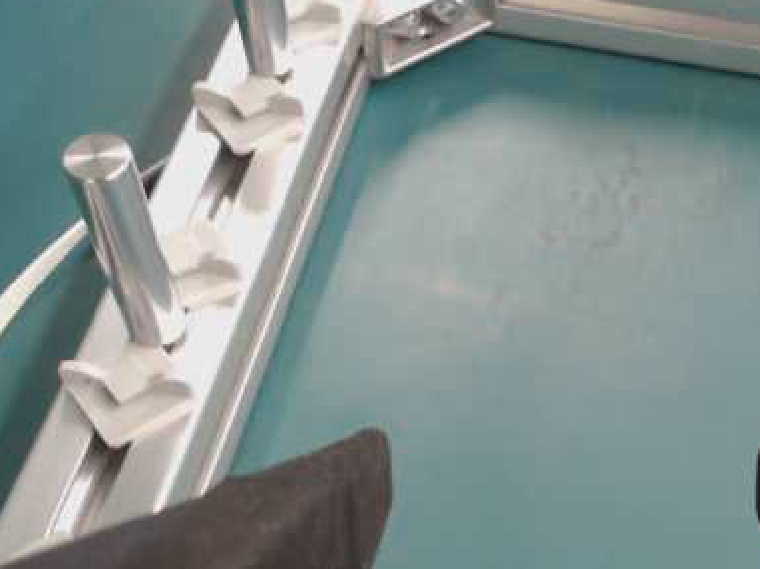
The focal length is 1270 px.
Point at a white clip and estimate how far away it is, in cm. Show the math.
Location: (132, 400)
Edge pixels: (83, 410), (172, 366)
Size in the image = sqrt((172 - 83)**2 + (410 - 366)**2) = 99 px
Actual size ~ 1.9 cm
Distance from the camera = focal length * actual size / size in the image = 1270 * 1.9 / 99 = 24.4 cm
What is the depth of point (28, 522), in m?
0.241
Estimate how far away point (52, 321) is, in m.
0.302
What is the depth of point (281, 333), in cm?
30.3
